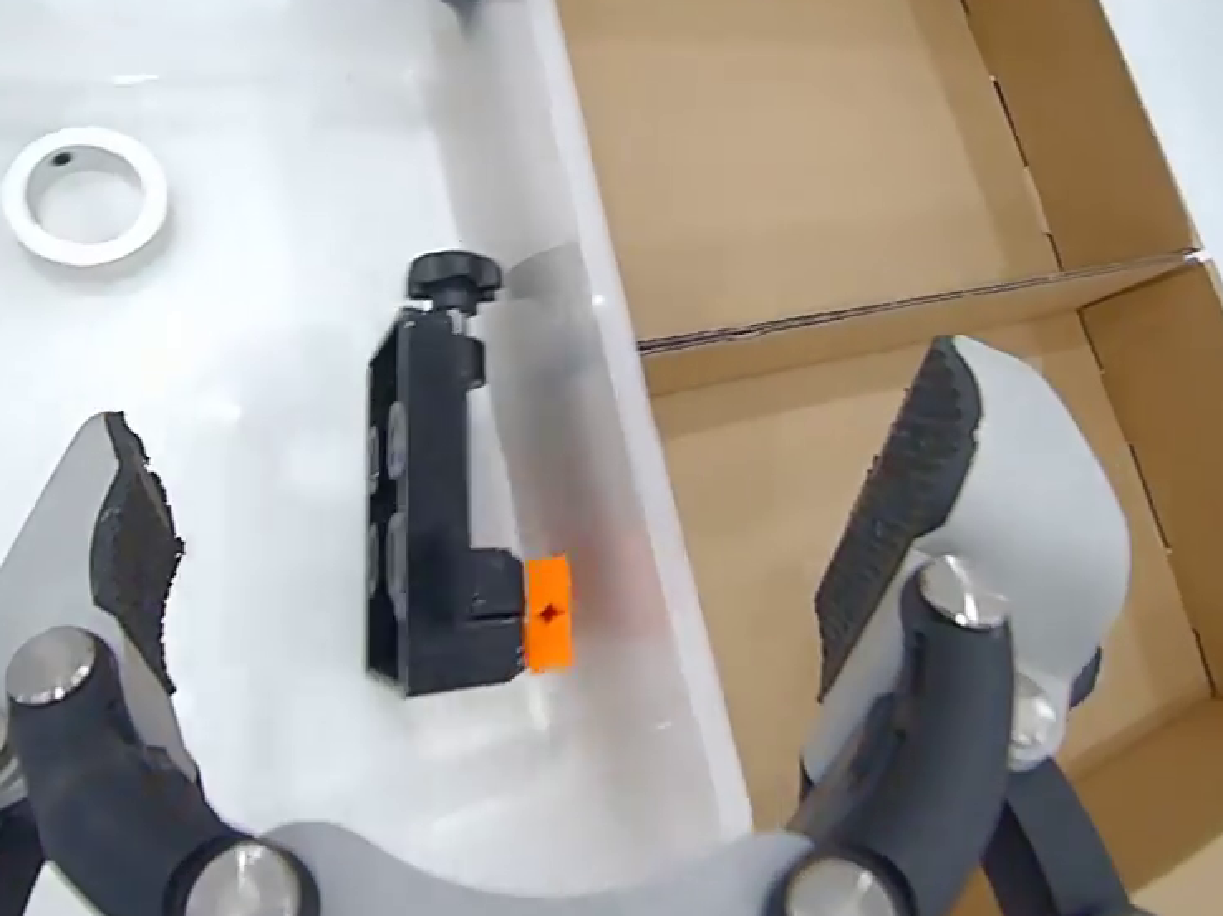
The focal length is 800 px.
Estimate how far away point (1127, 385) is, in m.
0.392
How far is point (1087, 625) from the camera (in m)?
0.080
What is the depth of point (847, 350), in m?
0.325
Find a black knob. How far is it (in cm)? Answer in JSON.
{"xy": [463, 282], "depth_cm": 25.9}
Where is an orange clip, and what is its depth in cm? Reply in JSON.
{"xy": [544, 573], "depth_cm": 22.8}
